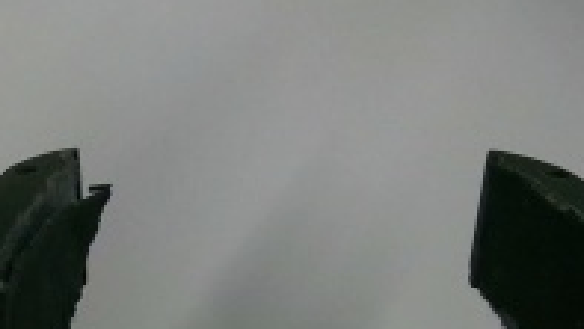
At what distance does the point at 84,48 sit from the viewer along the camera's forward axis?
21.9 cm

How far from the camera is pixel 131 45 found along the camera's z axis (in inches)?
8.81

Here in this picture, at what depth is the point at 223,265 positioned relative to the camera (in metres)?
0.19

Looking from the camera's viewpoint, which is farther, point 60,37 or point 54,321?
point 60,37

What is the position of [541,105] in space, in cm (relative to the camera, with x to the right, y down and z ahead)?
(8.9, -2.2, 24.2)

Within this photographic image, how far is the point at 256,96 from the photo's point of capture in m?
0.22

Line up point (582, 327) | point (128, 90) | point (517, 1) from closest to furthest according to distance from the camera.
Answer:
point (582, 327) < point (128, 90) < point (517, 1)

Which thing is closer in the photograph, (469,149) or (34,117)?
(34,117)

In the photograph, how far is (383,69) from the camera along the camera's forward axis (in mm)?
238

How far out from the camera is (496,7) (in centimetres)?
26.5

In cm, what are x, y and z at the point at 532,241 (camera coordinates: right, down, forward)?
(3.2, 1.0, 9.0)

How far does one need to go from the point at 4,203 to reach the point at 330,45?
175 mm

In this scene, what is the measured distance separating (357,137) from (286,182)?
3.1 centimetres

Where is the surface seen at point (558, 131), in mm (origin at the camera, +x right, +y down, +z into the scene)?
(93, -12, 237)

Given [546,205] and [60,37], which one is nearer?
[546,205]

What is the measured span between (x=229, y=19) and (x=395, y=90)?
6.6cm

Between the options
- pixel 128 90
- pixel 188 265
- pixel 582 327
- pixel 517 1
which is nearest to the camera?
pixel 582 327

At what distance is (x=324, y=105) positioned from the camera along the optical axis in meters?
0.23

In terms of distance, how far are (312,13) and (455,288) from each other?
114 mm

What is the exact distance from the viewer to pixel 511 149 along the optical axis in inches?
9.01

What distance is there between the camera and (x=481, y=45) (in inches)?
9.93

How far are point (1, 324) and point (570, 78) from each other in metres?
0.23

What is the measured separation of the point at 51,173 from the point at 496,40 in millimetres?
208
